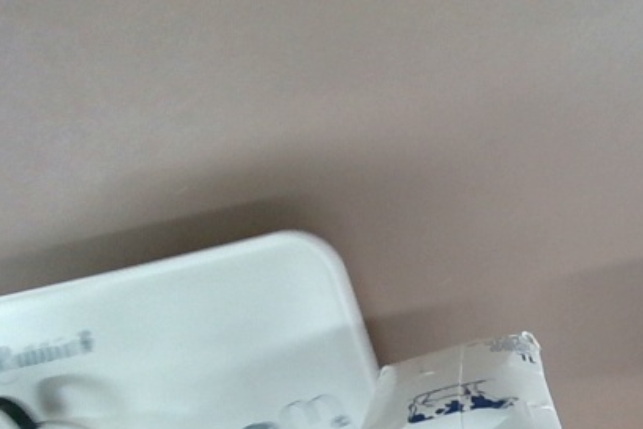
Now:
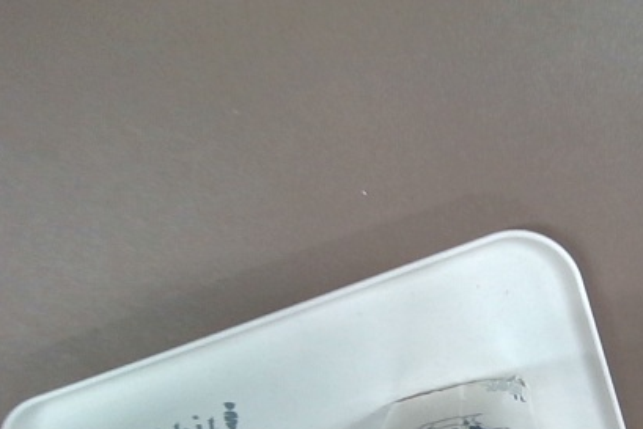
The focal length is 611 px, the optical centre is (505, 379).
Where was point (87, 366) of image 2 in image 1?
out of view
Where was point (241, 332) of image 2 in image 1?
[93, 281]
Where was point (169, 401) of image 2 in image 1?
[40, 325]
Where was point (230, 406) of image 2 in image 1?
[87, 333]
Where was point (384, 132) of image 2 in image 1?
[199, 147]
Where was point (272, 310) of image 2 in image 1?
[118, 267]
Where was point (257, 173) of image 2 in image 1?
[103, 165]
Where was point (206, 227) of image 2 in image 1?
[66, 200]
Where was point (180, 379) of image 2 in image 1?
[48, 310]
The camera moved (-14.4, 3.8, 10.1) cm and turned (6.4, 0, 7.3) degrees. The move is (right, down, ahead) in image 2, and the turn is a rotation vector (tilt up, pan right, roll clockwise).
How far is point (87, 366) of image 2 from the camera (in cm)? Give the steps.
Same point in image 1: out of view, so can't triangulate
Estimated depth ≈ 30.1 cm
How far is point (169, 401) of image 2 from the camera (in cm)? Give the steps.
Same point in image 1: (40, 325)
Lens distortion: too large to triangulate
Estimated depth ≈ 30.6 cm
